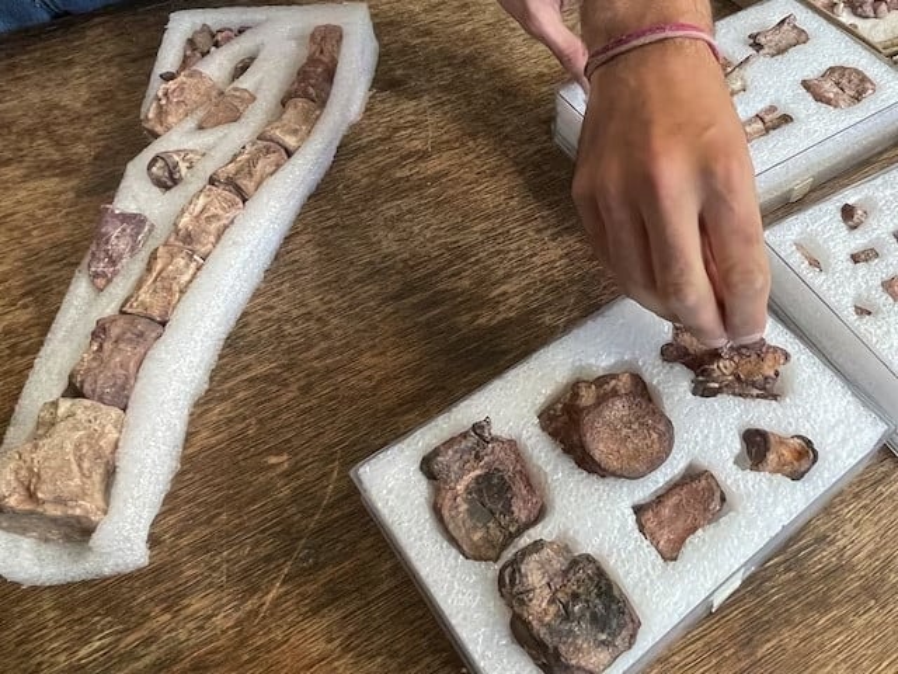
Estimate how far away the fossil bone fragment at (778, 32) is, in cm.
100.3
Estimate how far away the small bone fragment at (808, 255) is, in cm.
83.4
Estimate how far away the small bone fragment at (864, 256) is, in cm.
82.9
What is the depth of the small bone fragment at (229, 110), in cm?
95.6
